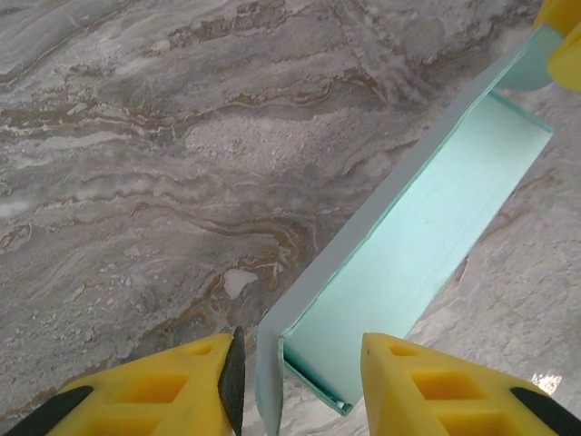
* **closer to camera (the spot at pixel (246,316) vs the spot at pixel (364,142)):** the spot at pixel (246,316)
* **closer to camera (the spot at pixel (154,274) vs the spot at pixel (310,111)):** the spot at pixel (154,274)
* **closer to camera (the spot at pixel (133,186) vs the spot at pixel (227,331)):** the spot at pixel (227,331)
